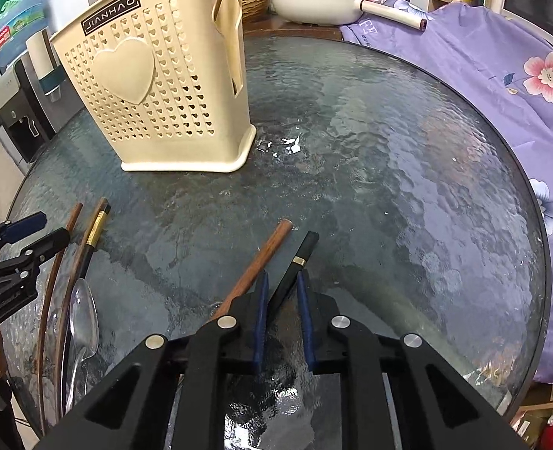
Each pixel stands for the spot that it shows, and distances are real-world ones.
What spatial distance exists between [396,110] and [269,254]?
22.4 cm

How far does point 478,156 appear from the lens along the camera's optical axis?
0.18 m

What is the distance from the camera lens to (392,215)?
0.15 meters

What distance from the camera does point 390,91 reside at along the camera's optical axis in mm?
255

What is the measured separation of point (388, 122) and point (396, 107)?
1.67 inches

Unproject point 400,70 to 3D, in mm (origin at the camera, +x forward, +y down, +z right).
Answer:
(303, -262, 213)

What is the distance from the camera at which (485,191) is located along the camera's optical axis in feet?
0.52

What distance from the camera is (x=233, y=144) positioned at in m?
0.17

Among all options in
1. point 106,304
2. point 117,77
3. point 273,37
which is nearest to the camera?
point 117,77

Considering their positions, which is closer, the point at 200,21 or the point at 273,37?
the point at 200,21

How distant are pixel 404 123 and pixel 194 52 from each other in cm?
21.6

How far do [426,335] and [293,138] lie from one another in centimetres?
18.7

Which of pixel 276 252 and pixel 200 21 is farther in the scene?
pixel 276 252

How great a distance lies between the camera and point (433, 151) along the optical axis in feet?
0.62

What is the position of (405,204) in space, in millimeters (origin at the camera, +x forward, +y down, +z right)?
(158, -15, 96)

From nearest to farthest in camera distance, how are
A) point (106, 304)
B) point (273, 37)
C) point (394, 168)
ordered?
point (106, 304) < point (394, 168) < point (273, 37)

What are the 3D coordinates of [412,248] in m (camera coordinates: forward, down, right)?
(0.139, 0.016, 0.090)

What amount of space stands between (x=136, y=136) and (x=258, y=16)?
27.59 inches

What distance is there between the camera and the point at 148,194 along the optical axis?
0.18 meters

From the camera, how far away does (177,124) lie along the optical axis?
0.15m

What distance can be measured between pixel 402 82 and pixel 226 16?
291 mm

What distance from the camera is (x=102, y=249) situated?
0.505 ft

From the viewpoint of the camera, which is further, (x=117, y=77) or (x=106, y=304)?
(x=106, y=304)
